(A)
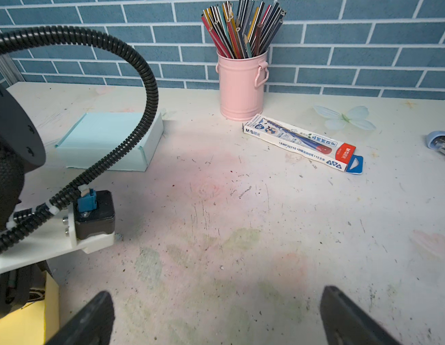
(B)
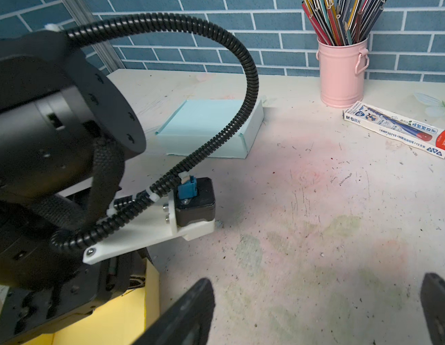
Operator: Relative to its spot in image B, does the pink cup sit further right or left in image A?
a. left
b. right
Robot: a. left
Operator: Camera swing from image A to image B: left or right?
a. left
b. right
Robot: a. left
